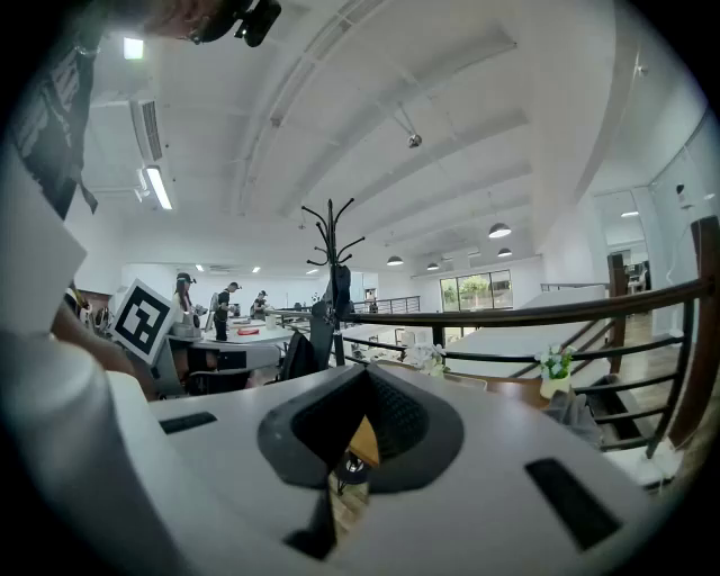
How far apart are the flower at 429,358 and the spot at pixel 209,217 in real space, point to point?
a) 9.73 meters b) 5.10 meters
b
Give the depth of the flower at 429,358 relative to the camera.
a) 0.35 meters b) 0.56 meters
b
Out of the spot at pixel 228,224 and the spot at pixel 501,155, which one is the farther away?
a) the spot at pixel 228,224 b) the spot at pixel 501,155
a
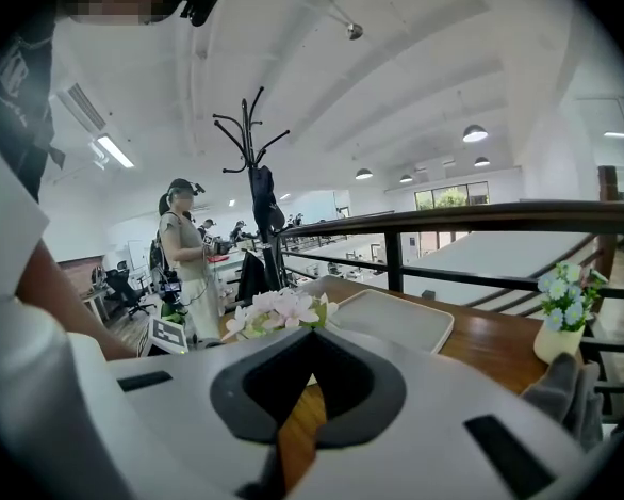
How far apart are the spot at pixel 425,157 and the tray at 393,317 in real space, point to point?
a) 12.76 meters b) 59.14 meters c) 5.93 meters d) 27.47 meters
c
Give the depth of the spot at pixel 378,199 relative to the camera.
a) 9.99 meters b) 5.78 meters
b
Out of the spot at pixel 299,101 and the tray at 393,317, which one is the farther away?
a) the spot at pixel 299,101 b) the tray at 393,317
a
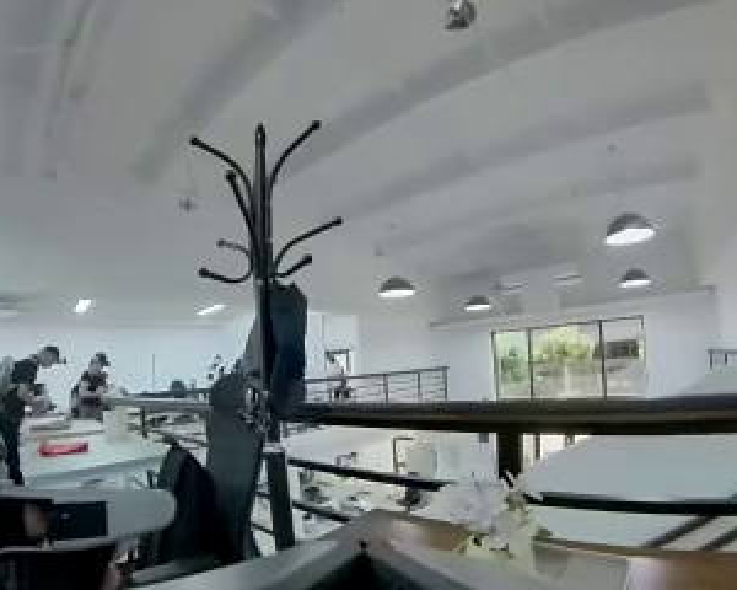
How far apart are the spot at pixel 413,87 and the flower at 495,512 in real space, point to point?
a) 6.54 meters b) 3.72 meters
b
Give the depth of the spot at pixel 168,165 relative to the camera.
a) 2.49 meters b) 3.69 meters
b
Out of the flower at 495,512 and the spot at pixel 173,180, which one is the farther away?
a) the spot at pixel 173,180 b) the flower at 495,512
a
